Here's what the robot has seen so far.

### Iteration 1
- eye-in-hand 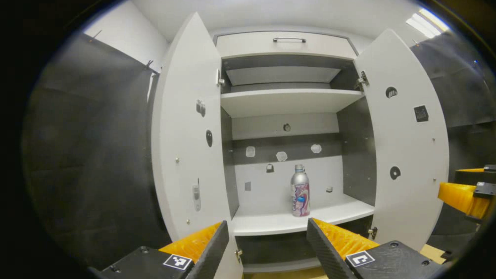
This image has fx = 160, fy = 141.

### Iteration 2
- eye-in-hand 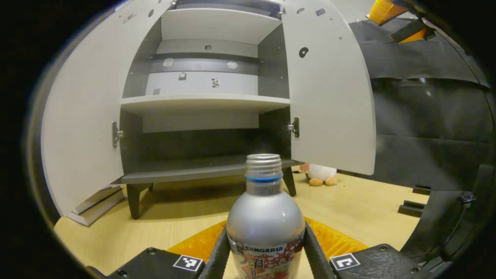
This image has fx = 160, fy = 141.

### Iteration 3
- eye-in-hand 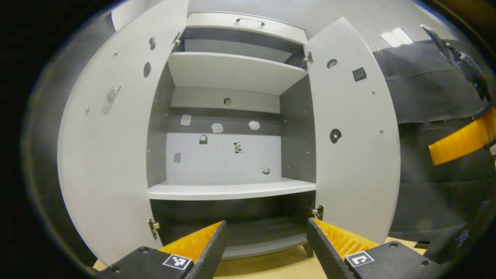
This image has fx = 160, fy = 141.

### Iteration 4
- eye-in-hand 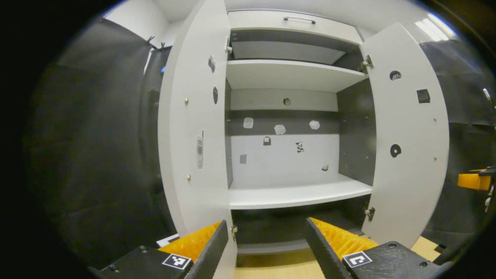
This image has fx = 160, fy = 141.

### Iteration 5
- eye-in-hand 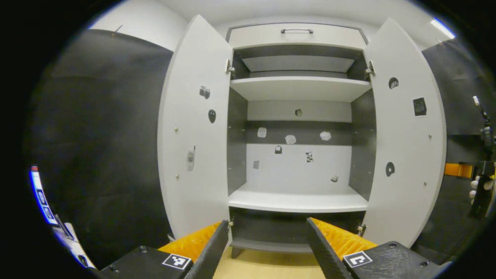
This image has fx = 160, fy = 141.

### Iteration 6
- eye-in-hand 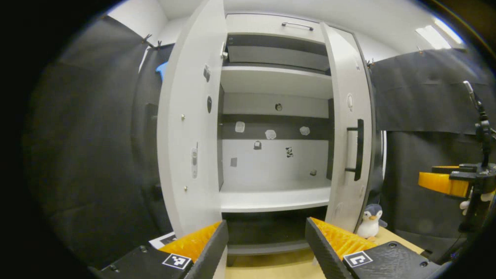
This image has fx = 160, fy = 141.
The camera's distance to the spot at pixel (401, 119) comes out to 63.4 centimeters.
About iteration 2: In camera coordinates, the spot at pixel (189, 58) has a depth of 57.8 centimeters.
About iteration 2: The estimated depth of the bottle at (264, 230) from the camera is 8.7 centimeters.
